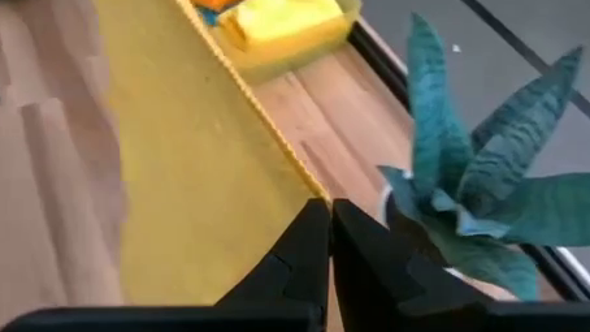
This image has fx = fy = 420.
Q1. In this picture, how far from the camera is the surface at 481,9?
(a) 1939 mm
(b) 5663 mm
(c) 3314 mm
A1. a

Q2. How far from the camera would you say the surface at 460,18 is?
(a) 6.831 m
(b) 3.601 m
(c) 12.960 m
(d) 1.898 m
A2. d

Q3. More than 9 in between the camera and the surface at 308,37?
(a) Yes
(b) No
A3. a

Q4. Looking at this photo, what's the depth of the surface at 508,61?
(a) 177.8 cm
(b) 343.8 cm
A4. a

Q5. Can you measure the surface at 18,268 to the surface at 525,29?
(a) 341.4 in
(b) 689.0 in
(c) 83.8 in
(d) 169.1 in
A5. c

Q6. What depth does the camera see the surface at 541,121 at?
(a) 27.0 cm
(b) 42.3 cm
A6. a

